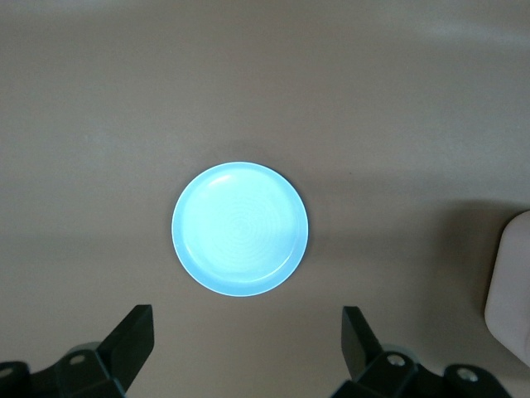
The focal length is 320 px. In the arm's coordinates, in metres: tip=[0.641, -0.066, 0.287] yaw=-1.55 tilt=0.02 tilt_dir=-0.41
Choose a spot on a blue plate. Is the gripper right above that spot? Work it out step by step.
Blue plate: at (240, 230)
Going straight down, the gripper lands at: (258, 233)
Error right in the picture ~ -0.026 m
Error up in the picture ~ 0.005 m
Picture right, in the arm's axes = (cos(yaw), sin(yaw)) = (cos(-1.55), sin(-1.55)) = (0.021, -1.000)
Picture up, in the arm's axes = (-sin(yaw), cos(yaw)) = (1.000, 0.021)
Move = error right * picture right + error up * picture up = -0.026 * (0.021, -1.000) + 0.005 * (1.000, 0.021) = (0.004, 0.026) m
Goal = tip + move = (0.641, -0.066) + (0.004, 0.026) = (0.645, -0.040) m
Length of the move = sqrt(0.004**2 + 0.026**2) = 0.026 m
Lined up (within 0.02 m)? 0.026 >= 0.02, so no
